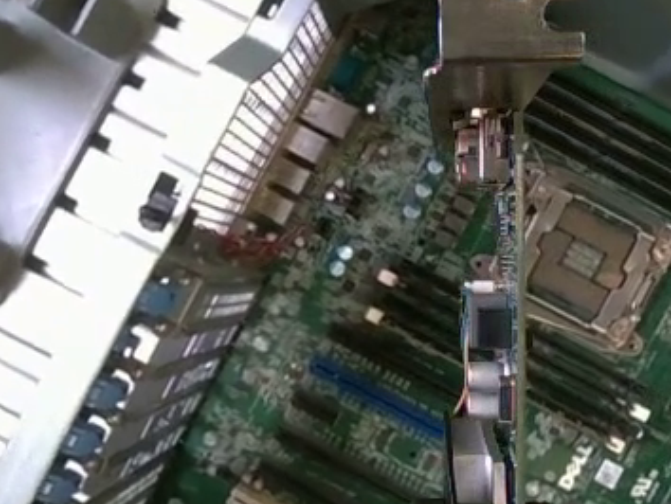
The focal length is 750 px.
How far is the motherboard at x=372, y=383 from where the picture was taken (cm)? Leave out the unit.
39.6

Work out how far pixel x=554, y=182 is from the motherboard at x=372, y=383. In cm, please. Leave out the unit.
14.3

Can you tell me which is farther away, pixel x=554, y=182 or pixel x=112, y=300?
pixel x=554, y=182

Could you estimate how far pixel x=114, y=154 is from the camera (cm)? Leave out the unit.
44.3

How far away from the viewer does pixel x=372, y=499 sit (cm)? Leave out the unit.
39.4

